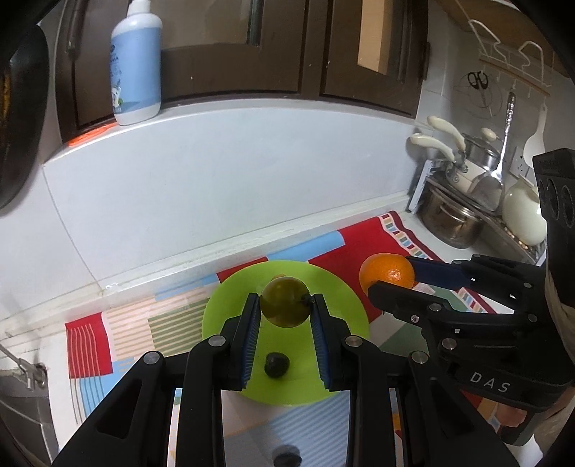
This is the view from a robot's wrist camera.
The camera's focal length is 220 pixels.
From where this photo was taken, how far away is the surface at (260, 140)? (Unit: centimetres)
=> 25.3
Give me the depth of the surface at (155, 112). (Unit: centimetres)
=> 18.3
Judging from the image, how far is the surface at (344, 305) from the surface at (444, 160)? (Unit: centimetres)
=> 52.7
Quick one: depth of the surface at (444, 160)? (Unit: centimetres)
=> 47.9
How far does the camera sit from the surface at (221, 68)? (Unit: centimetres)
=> 21.9
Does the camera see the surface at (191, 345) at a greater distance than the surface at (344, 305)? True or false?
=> False
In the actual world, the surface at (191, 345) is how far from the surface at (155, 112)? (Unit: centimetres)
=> 28.7
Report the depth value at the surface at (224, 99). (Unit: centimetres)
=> 24.4
